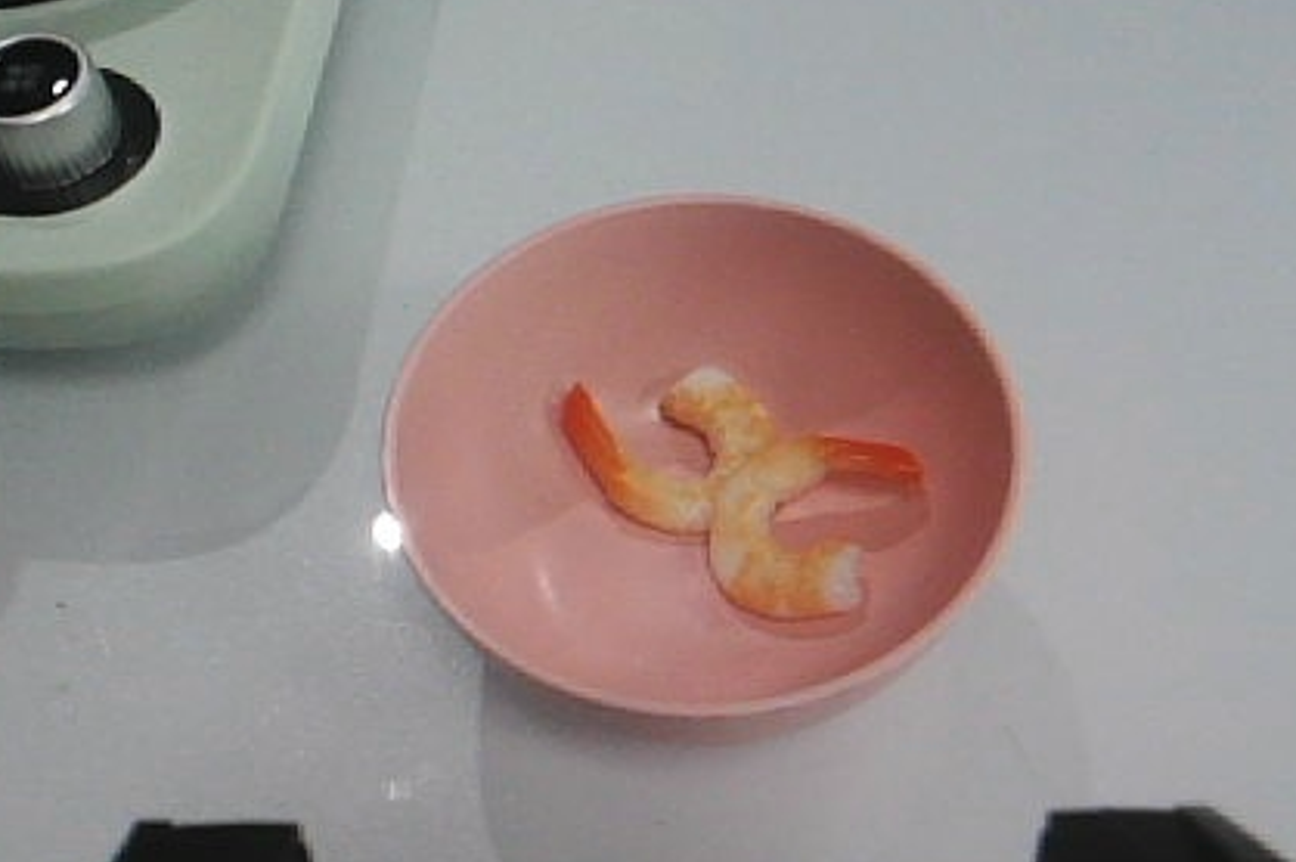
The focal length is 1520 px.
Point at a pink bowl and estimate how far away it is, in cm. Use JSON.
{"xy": [854, 342], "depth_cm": 36.0}
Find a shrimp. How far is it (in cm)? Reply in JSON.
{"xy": [779, 581], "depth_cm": 34.8}
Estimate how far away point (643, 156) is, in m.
0.45
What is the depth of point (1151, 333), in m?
0.41
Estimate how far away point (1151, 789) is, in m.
0.34
